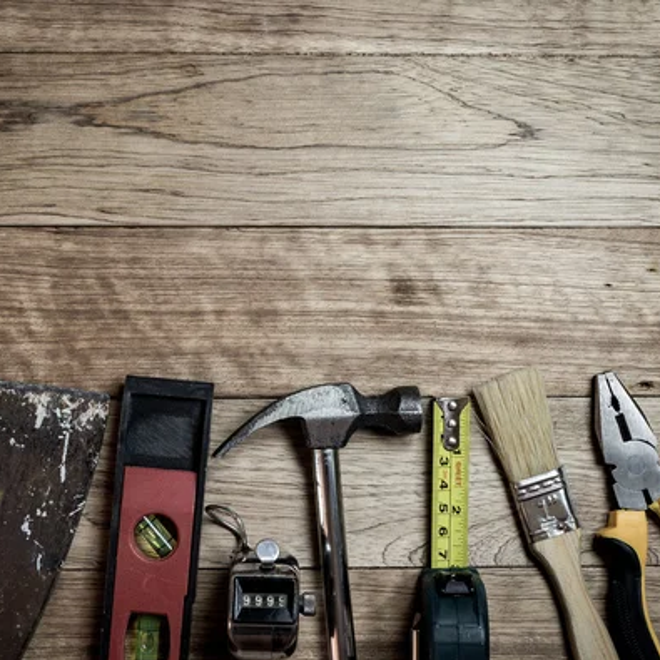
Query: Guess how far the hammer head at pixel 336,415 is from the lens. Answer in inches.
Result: 24.8 inches.
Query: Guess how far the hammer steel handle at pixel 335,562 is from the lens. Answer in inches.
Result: 24.6 inches.
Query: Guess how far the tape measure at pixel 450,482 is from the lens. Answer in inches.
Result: 25.4 inches.
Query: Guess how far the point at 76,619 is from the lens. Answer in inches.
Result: 25.0 inches.
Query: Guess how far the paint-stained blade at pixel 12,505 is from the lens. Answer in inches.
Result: 24.9 inches.
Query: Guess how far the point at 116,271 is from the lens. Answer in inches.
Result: 25.8 inches.
